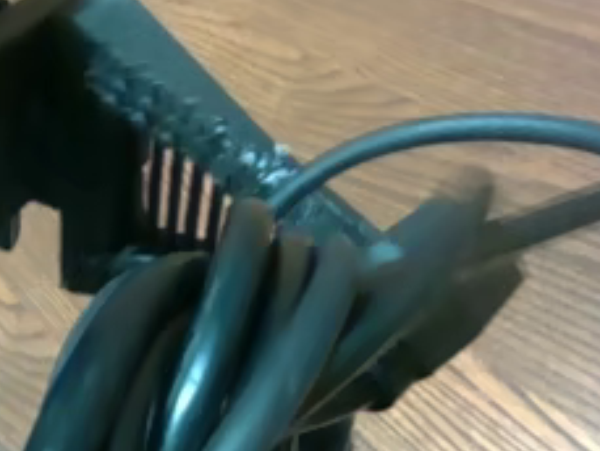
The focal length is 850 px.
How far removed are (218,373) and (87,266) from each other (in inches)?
4.36

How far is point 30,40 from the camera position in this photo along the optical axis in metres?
0.149

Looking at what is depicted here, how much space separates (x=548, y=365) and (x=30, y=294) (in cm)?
34.5

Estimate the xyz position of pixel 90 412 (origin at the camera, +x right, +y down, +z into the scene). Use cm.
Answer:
(-1.7, 1.6, 6.9)

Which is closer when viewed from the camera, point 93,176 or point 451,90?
point 93,176

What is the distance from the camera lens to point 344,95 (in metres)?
0.636

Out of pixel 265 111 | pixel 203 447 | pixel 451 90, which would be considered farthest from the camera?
pixel 265 111

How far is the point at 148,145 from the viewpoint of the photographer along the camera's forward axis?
162 mm

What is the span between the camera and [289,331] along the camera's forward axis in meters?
0.083

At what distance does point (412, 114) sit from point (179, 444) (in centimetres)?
54.6

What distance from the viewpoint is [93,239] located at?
177 millimetres

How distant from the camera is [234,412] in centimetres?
7.7

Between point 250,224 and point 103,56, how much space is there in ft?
0.252

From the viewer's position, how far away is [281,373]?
8.0cm

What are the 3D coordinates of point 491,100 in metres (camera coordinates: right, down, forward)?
(0.114, -0.077, 0.594)

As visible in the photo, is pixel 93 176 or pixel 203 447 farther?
pixel 93 176

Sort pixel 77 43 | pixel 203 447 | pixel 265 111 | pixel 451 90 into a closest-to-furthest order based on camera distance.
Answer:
pixel 203 447 < pixel 77 43 < pixel 451 90 < pixel 265 111

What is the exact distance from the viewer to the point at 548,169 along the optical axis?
0.550m

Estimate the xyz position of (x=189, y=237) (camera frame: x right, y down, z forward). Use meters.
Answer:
(-0.022, 0.002, 0.173)

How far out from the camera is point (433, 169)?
0.572 metres

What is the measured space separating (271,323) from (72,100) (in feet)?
0.309

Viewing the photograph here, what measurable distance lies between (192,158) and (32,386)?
1.449 ft

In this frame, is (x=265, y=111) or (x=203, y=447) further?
(x=265, y=111)
